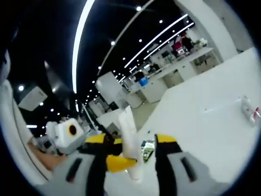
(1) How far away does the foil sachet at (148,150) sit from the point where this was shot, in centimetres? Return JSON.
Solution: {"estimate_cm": 38.1}
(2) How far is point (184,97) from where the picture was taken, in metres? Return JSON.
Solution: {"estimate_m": 0.578}
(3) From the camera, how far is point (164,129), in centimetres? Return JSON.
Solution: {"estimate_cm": 45.1}
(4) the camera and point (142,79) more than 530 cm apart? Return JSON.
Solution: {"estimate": false}
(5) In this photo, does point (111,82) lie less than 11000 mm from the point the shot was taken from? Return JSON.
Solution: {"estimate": true}
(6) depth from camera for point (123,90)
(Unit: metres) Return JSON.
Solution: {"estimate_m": 4.252}
